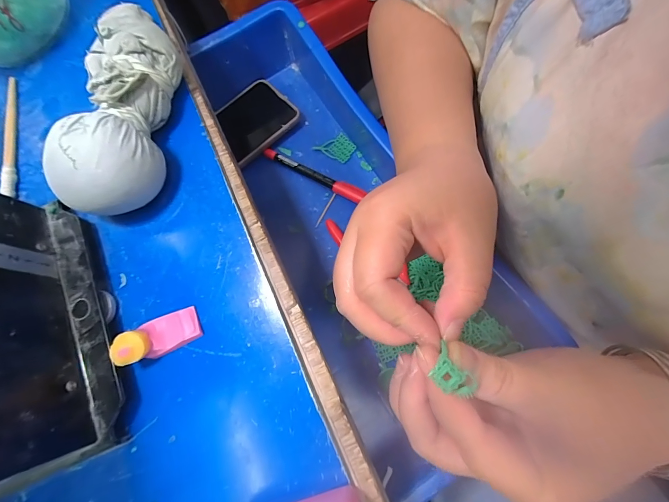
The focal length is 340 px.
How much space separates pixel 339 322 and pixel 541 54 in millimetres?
255

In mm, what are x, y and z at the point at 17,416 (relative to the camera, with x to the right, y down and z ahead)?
(-142, 74, 151)

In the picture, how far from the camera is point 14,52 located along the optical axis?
0.26m

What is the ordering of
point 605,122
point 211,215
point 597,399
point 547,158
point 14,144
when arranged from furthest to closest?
1. point 14,144
2. point 211,215
3. point 547,158
4. point 605,122
5. point 597,399

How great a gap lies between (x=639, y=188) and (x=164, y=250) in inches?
10.64

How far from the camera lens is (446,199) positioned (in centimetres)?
15.5

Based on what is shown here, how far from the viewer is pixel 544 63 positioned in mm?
176

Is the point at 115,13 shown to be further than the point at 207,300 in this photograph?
Yes

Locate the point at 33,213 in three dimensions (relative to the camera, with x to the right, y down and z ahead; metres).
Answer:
(-0.187, -0.023, 0.210)

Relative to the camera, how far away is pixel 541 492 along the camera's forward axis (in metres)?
0.14

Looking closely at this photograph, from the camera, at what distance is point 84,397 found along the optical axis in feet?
0.61

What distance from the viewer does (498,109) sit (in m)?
0.21

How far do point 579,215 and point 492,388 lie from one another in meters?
0.12

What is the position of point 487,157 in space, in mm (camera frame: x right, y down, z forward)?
(108, -66, 239)

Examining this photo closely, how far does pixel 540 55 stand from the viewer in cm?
17.6

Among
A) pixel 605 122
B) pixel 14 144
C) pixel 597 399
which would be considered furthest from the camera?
pixel 14 144

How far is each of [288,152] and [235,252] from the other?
0.20 metres

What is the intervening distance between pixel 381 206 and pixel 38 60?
308 mm

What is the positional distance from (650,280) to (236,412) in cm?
24.0

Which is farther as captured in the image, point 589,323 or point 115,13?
point 589,323

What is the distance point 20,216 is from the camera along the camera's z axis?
19.9cm

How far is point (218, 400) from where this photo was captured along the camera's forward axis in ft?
0.64

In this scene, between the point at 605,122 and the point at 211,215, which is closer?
the point at 605,122
